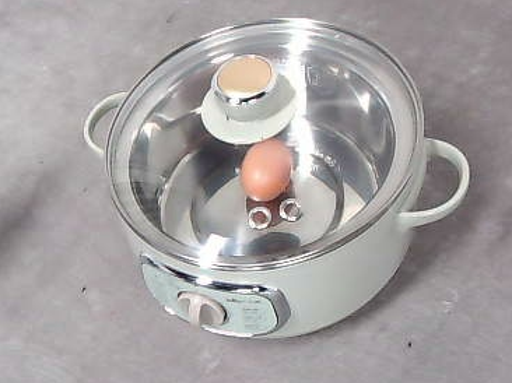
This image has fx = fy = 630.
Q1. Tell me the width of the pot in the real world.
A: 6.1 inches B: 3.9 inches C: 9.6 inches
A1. C

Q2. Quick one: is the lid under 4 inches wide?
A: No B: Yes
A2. A

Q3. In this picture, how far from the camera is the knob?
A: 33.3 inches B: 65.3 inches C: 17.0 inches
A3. C

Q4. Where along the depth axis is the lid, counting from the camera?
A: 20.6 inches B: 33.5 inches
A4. A

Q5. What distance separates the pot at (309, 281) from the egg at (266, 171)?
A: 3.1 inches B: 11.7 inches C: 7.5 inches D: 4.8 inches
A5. D

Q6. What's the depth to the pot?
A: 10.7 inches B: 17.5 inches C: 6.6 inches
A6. B

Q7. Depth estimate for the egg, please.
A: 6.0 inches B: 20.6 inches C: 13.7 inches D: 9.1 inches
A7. B

